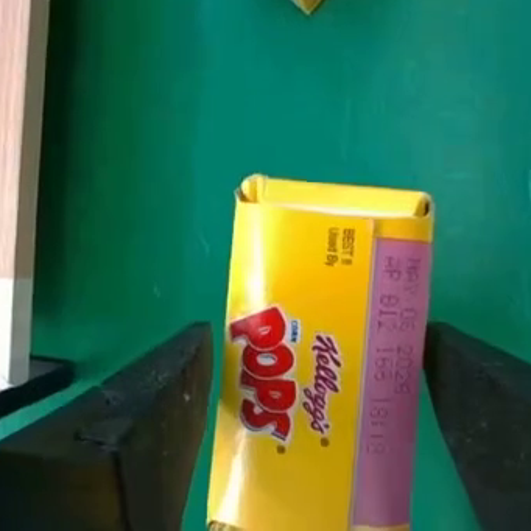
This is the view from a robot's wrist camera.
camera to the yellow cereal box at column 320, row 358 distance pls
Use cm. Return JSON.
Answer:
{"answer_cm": 9.6}
